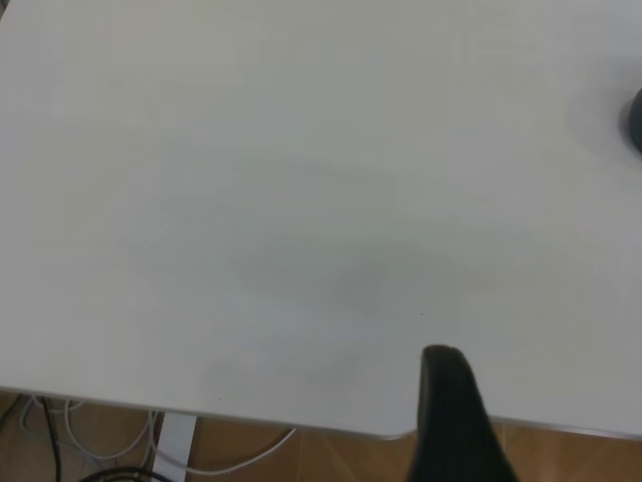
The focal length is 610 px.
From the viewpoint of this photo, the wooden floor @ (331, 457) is 35 inches away.
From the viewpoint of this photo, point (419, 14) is 23 inches away.
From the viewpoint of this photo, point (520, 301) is 18 inches away.
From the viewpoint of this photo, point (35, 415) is 35 inches away.
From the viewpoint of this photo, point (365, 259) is 18 inches away.
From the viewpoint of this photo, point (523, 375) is 17 inches away.
